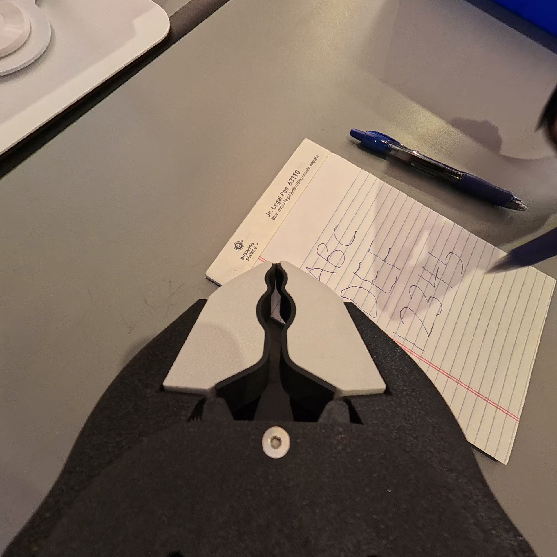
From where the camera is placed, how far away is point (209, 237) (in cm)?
15.2

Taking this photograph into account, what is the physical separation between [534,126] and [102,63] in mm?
358

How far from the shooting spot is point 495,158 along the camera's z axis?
19.1cm

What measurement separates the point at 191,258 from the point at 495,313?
0.202 meters

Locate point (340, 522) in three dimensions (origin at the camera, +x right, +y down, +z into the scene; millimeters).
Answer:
(10, 41, 39)

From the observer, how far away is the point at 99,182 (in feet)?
0.507

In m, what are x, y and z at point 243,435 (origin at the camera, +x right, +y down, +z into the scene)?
(-0.008, 0.034, 0.050)

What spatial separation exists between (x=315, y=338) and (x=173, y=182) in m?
0.144

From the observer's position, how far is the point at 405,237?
0.536 feet

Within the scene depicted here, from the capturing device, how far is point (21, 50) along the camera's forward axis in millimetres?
166

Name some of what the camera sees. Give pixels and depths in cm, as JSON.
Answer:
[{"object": "spare pen", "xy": [437, 168], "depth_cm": 17.4}, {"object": "grey table", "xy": [150, 211], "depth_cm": 15.3}]

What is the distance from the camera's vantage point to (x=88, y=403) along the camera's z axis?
0.122 meters

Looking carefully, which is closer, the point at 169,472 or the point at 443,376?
the point at 169,472

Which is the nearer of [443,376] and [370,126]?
[443,376]

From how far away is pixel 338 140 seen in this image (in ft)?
0.596

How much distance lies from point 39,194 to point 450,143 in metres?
0.302

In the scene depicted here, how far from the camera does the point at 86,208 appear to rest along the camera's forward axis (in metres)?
0.149
